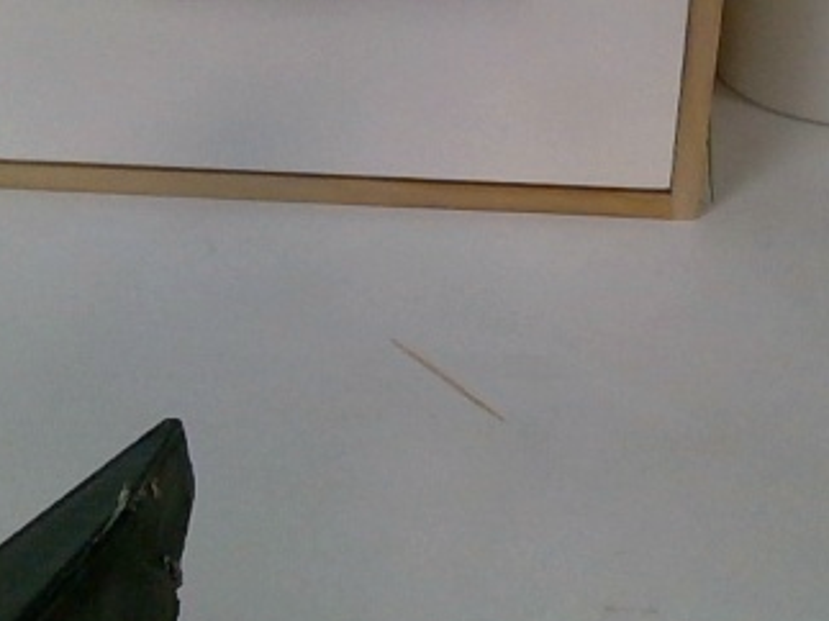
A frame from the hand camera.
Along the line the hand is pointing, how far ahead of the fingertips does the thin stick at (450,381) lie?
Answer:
19.3 cm
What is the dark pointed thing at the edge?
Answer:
It looks like a fingertip of the gripper holding the camera.
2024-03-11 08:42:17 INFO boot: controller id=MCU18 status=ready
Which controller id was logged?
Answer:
MCU18
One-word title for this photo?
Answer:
Toothpick
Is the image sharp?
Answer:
No, it looks somewhat soft and grainy.
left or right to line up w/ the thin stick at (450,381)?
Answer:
Left
